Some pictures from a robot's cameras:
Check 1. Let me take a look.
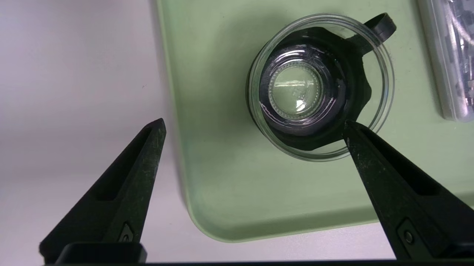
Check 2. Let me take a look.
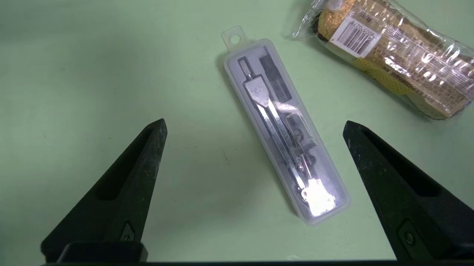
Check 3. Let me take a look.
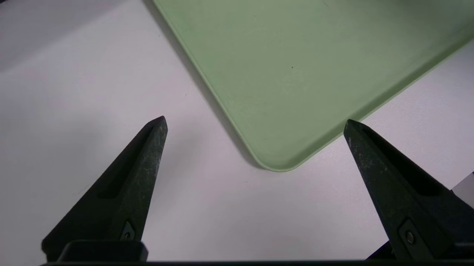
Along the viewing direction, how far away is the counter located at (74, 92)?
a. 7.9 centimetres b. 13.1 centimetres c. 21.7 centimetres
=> c.
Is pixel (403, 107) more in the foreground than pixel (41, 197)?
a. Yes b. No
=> b.
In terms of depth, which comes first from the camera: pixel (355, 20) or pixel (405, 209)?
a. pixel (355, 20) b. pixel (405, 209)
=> b.
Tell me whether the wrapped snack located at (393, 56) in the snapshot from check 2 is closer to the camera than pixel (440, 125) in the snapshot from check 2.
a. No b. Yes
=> b.
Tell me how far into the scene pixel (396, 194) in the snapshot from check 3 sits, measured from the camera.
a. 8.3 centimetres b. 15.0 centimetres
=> a.
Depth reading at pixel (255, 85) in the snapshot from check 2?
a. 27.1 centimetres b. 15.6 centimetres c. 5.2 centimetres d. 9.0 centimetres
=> b.
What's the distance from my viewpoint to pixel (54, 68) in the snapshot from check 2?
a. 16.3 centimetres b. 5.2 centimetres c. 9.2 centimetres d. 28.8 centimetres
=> a.
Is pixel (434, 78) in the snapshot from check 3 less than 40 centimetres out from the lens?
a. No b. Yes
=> b.
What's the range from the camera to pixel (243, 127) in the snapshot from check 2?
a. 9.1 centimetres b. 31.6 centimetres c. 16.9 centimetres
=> c.
